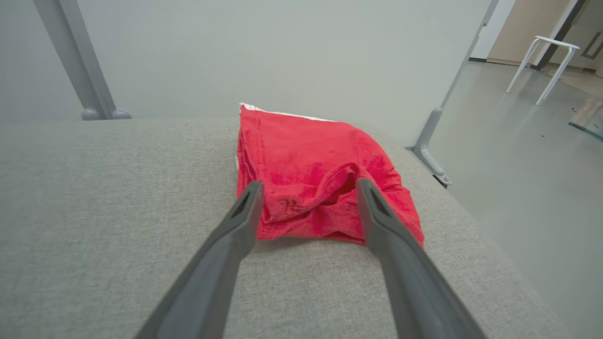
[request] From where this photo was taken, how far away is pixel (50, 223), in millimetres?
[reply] approx. 162 mm
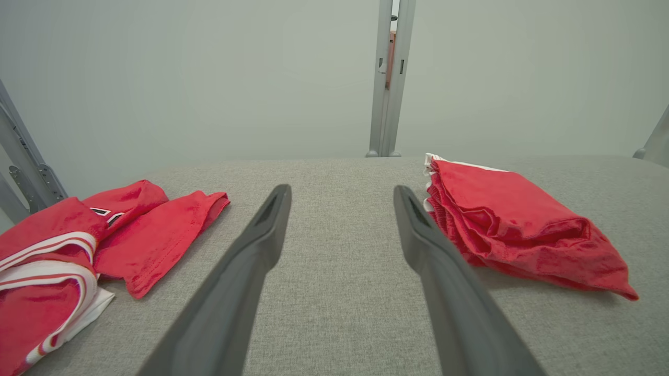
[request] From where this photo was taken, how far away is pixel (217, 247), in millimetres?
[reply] approx. 265 mm
